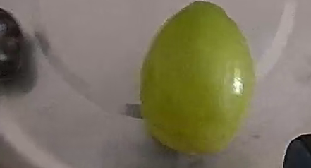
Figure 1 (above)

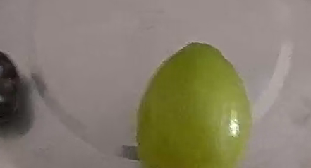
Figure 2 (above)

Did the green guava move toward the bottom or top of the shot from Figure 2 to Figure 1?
Top
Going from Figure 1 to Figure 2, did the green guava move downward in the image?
Yes
